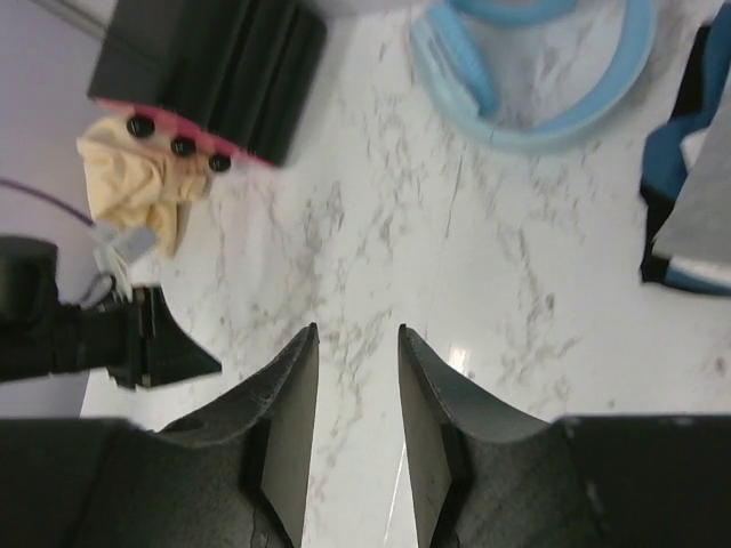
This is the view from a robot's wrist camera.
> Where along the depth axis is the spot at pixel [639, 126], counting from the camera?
15.1 inches.
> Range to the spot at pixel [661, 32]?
15.2 inches.
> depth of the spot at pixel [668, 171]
13.5 inches.
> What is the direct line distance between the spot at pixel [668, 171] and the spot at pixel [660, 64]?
4.4 inches.
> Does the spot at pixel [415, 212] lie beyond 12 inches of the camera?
Yes.
